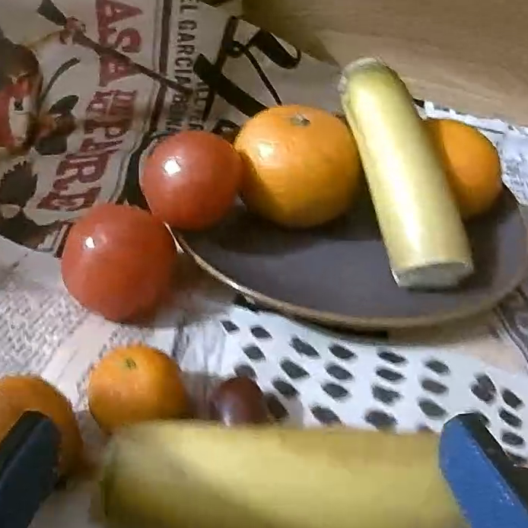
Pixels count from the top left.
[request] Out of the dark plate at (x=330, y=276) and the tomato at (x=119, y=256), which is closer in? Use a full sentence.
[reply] In this photo, of the dark plate at (x=330, y=276) and the tomato at (x=119, y=256), the one closer to the camera is the tomato.
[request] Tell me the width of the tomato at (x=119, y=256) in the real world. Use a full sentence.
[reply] The true width of the tomato at (x=119, y=256) is 4.8 cm.
